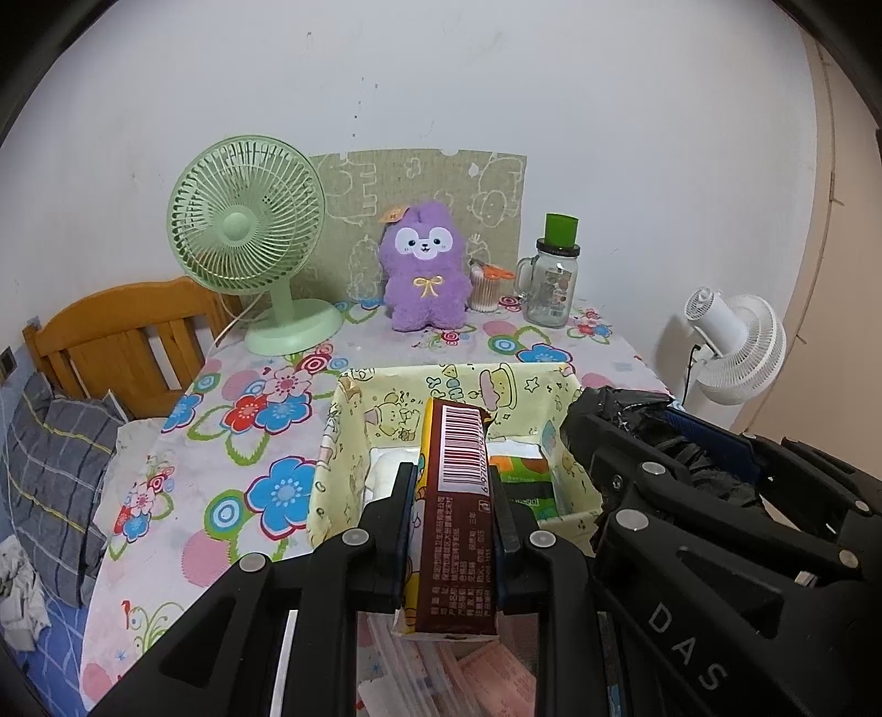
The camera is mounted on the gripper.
> If you could just squeeze the brown tissue pack through an opening, would the purple plush toy make it through that same opening?
No.
> A time-of-flight sensor at the camera times light round trips. Which gives the shorter round trip: the purple plush toy or the brown tissue pack?
The brown tissue pack.
> In pixel coordinates with the origin at the top-left and y increasing downward, which has the smaller y value: the purple plush toy or the brown tissue pack?
The purple plush toy.
> Should the photographer's focus distance for the brown tissue pack be set farther or nearer compared with that for the purple plush toy?
Nearer.
